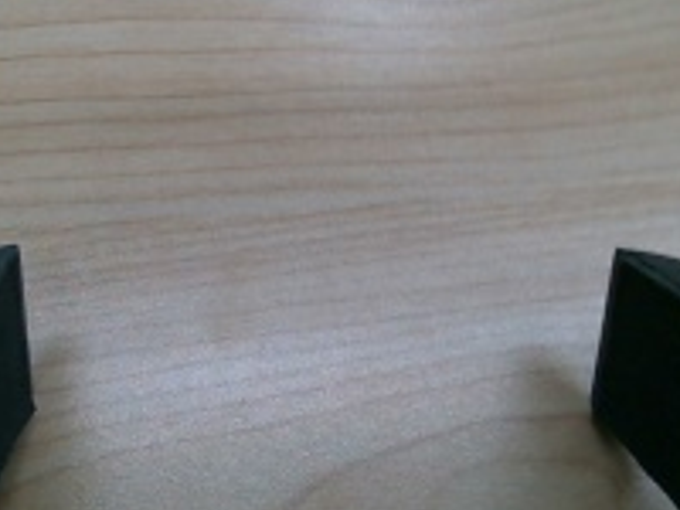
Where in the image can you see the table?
(477,181)
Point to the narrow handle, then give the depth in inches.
not found
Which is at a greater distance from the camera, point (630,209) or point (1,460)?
point (630,209)
